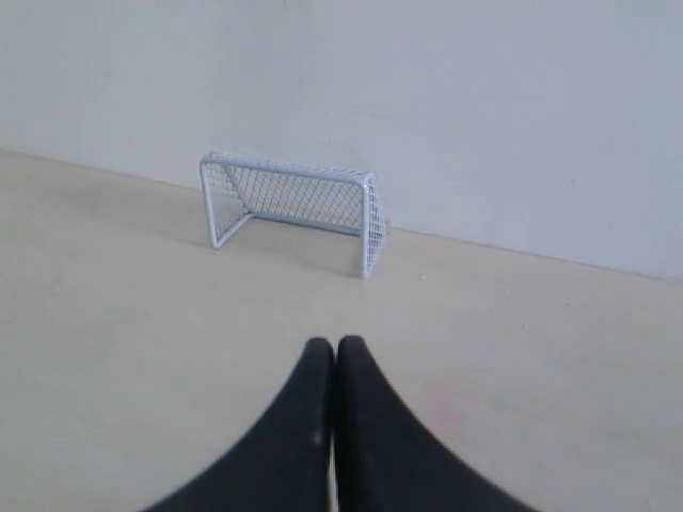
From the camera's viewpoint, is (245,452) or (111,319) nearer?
(245,452)

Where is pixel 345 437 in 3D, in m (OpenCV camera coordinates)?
(0.001, 0.034, 0.089)

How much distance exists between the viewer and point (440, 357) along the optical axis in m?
0.499

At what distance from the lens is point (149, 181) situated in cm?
83.9

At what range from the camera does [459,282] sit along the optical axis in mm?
598

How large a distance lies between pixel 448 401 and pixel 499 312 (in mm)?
139

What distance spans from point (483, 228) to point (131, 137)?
540 mm

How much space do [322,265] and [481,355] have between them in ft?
0.716

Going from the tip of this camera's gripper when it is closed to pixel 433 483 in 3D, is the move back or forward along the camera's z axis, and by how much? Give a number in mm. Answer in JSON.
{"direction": "back", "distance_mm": 55}

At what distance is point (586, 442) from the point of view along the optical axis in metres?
0.418

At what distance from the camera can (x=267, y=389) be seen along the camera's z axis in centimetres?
47.0

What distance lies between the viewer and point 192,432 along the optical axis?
43.4 cm

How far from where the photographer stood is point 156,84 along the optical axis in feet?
2.415

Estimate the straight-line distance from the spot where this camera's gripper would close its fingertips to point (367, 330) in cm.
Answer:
41.9

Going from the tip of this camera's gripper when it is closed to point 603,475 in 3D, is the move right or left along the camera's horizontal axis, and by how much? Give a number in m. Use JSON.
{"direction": "right", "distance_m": 0.196}

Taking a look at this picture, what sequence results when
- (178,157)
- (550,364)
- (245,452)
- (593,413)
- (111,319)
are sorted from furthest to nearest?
(178,157), (111,319), (550,364), (593,413), (245,452)

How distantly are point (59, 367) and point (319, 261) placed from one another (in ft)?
0.957

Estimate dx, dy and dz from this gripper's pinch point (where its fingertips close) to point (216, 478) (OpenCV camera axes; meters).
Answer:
(-0.015, -0.002, -0.055)

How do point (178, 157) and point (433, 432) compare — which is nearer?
point (433, 432)

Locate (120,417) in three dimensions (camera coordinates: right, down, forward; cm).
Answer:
(-18.6, 15.5, 44.8)

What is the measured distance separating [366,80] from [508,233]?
9.80 inches

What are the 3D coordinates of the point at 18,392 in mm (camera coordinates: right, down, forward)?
(-287, 141, 474)

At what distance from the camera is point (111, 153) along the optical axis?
846 millimetres

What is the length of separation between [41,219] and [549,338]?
2.207ft

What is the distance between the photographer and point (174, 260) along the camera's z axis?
0.648 meters

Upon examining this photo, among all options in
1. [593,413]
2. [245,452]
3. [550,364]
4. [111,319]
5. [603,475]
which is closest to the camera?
[245,452]

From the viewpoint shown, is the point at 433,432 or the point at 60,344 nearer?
the point at 433,432
